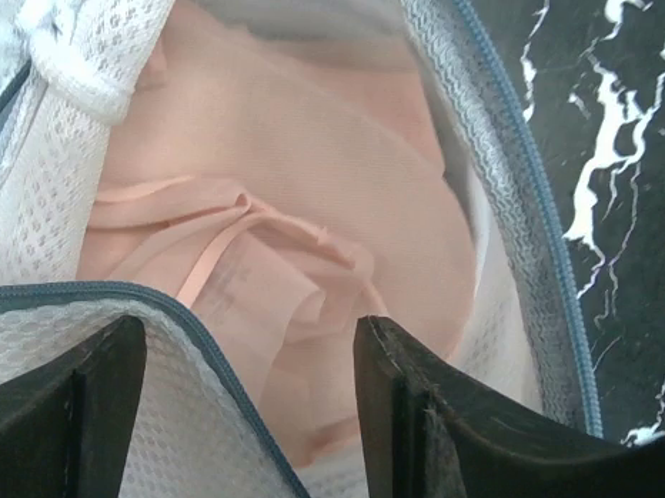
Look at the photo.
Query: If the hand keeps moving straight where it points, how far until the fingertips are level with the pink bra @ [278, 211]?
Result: 6.9 cm
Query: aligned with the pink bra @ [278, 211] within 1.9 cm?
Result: Nope
